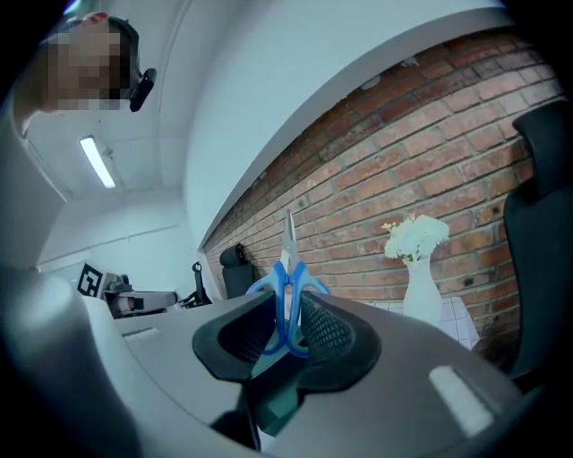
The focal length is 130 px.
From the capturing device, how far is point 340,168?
41.1 centimetres

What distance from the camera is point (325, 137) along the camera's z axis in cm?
41.7

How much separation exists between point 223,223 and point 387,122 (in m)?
1.437

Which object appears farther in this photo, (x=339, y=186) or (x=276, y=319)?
(x=339, y=186)

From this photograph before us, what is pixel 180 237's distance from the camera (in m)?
2.591

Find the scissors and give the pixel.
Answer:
(289, 284)

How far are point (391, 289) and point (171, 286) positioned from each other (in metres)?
3.493

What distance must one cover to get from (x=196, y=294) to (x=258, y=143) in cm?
256.4

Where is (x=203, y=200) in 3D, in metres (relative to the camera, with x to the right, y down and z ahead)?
(-0.853, -0.257, 1.237)

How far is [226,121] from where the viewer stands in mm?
624

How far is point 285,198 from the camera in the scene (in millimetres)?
621

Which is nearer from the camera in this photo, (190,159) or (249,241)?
(249,241)

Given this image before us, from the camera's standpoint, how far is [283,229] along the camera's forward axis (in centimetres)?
67.6

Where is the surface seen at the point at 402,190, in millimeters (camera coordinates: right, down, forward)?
(317, -96, 298)

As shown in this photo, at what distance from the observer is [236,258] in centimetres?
94.5

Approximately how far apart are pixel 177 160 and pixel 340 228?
310.0 cm

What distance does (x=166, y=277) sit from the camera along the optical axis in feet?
7.137

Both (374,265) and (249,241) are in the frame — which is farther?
(249,241)
